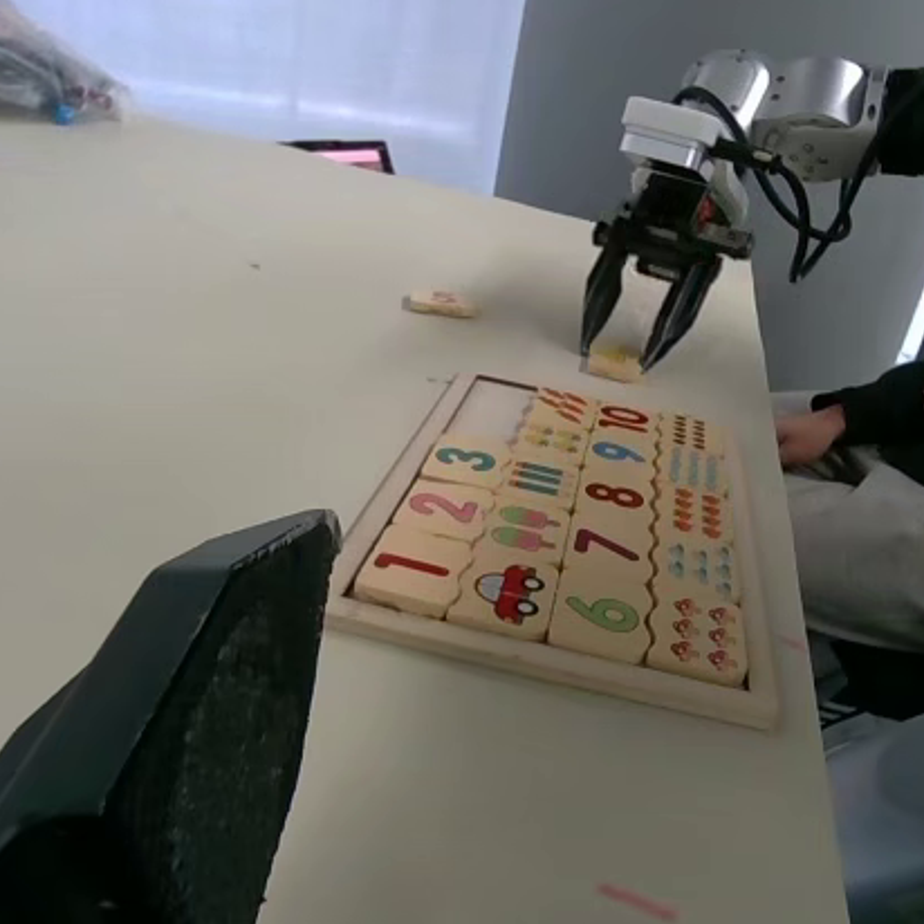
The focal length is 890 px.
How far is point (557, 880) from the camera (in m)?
0.183
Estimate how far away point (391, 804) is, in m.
0.193
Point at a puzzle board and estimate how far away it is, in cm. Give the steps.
Pixel: (550, 534)
Edges: (377, 493), (760, 579)
Size in the image = sqrt((760 - 377)^2 + (579 - 493)^2) = 393 px
Physical size: about 13.3 cm
Depth = focal length * physical size / size in the image = 890 * 13.3 / 393 = 30.1 cm
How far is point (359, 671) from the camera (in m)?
0.229
